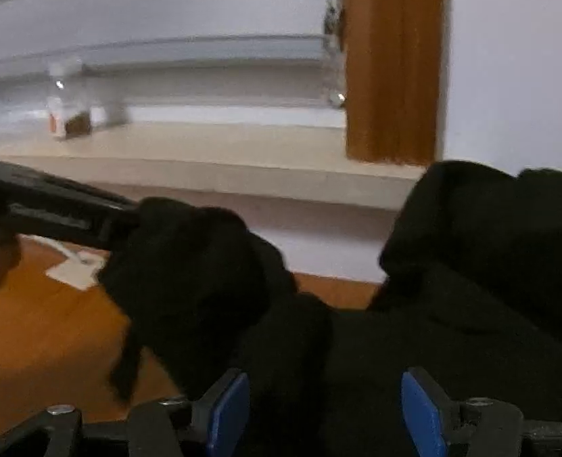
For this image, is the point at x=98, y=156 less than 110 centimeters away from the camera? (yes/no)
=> yes
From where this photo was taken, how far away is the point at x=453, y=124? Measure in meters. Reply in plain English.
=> The camera sees the point at x=453, y=124 at a depth of 0.339 meters.
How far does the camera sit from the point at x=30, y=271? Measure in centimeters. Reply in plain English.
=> The camera is separated from the point at x=30, y=271 by 50.1 centimeters.
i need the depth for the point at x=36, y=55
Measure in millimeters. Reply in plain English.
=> The camera is separated from the point at x=36, y=55 by 490 millimeters.
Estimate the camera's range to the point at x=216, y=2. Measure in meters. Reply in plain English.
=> The camera is separated from the point at x=216, y=2 by 0.418 meters.
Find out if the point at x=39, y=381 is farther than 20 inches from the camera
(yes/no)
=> no
